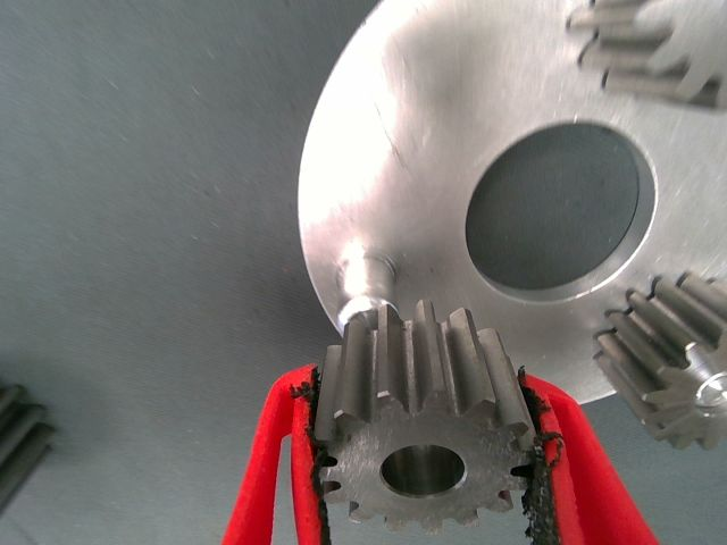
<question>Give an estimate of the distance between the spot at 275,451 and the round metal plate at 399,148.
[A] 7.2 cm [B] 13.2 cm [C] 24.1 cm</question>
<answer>A</answer>
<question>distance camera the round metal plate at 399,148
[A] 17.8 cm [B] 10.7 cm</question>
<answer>B</answer>
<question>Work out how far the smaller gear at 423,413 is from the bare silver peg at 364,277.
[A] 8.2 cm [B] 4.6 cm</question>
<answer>B</answer>
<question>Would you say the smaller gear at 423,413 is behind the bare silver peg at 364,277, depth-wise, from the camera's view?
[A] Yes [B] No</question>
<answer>B</answer>
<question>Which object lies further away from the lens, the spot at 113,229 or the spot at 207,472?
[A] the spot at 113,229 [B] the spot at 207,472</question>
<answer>B</answer>
